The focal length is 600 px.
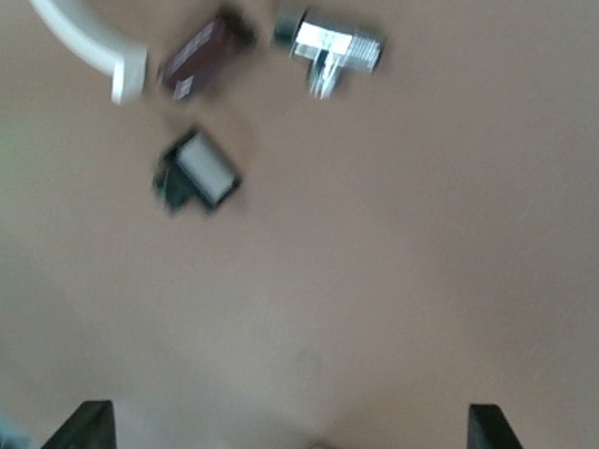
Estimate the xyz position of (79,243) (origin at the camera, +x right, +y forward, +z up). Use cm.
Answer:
(-18.7, 52.0, -1.6)

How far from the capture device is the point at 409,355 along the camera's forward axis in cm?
44.2

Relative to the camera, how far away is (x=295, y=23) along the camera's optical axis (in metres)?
0.317

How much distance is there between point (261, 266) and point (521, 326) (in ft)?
0.617

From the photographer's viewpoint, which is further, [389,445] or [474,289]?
[389,445]

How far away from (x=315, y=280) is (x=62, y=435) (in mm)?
309

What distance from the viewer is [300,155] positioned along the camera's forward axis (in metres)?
0.382

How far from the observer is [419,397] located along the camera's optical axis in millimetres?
463

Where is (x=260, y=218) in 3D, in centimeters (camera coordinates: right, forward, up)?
(-2.7, 42.5, 0.5)

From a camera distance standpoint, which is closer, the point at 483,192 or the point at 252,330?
the point at 483,192

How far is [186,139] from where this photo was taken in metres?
0.393

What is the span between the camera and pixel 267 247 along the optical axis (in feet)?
1.434

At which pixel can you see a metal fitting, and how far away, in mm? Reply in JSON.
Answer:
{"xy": [334, 43], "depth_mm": 311}

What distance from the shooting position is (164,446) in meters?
0.660

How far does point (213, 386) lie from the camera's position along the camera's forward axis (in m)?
0.561

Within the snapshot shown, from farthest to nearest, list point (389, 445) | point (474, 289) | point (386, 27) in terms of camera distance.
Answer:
point (389, 445) > point (474, 289) > point (386, 27)

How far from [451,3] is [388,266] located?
6.99 inches

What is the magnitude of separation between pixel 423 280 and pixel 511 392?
11.1 centimetres
